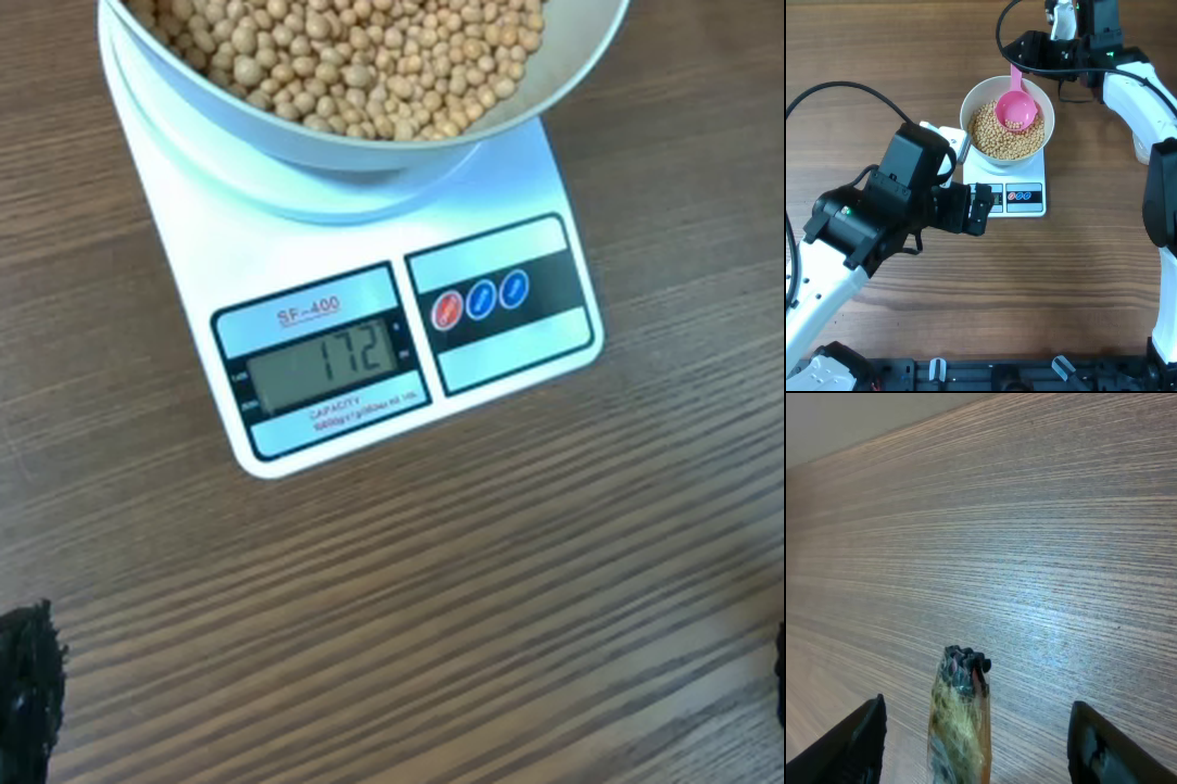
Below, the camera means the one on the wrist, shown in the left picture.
TCP vertical move in camera frame for the bowl near (594, 46): up
the bowl near (594, 46) side relative to gripper (left/right): right
the scale near (495, 381) sideways distance from gripper: 2.1 cm right
